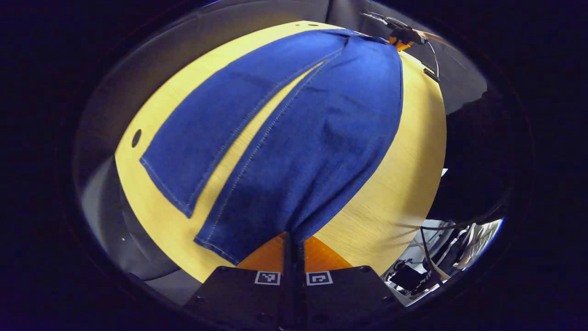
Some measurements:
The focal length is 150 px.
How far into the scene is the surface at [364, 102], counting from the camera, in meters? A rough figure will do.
It's 0.18 m away.
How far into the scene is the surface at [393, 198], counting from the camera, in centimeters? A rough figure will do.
It's 16 cm away.
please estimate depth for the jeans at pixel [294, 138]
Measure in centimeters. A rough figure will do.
18 cm or so.
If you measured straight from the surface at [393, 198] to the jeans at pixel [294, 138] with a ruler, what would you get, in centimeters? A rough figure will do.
Best guess: 16 cm.
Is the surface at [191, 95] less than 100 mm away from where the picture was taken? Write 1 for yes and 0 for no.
0
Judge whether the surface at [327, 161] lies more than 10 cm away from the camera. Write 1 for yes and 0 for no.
1
